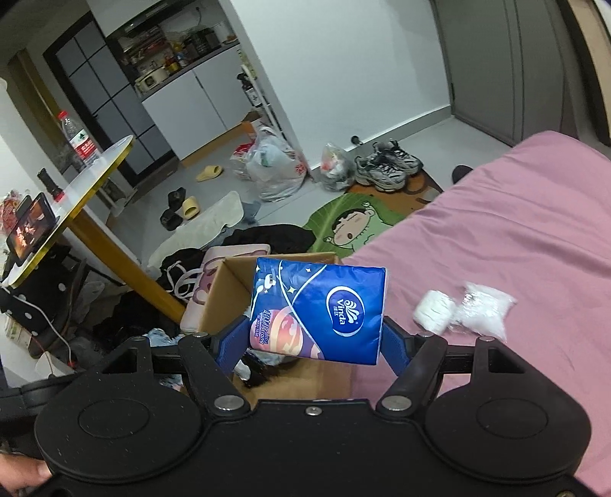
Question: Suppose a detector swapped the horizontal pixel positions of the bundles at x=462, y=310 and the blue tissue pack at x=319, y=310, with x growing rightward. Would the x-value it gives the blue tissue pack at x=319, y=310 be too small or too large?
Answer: too large

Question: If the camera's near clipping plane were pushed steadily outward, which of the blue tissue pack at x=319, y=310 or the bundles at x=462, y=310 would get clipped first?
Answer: the blue tissue pack

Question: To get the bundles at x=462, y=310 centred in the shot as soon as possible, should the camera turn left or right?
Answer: right

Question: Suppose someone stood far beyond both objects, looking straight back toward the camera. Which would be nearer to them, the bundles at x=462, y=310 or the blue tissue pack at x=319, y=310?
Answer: the bundles

